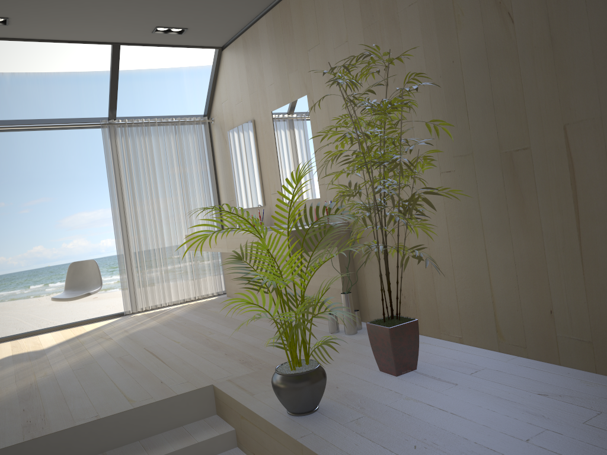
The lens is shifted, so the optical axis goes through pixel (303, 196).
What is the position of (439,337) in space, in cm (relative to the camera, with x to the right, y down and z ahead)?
(86, 89, 331)

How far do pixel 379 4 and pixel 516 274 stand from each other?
192 centimetres

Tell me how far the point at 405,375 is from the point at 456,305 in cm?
64

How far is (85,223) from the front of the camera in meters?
14.9

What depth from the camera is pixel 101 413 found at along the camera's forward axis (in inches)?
109

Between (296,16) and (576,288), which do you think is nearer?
(576,288)

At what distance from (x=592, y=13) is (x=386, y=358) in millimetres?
1906

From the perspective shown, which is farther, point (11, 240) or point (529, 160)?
point (11, 240)

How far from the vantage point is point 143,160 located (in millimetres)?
5728

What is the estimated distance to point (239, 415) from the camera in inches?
105

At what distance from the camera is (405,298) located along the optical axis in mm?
3550

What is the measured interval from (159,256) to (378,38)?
11.5 ft

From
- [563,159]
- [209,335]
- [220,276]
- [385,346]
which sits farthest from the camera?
[220,276]

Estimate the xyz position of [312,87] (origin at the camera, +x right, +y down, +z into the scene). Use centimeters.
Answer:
(7, -88, 426)

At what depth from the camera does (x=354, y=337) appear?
3.58m

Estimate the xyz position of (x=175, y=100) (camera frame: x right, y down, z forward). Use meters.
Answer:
(-3.89, -2.90, 15.90)

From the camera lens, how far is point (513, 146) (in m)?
2.70

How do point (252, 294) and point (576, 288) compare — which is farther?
point (576, 288)

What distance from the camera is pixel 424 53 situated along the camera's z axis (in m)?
3.16

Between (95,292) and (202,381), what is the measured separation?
230 cm

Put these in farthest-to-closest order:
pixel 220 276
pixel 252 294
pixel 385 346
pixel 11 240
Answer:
pixel 11 240
pixel 220 276
pixel 385 346
pixel 252 294

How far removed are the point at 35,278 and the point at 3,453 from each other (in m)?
13.3

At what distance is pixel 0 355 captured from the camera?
4486 millimetres
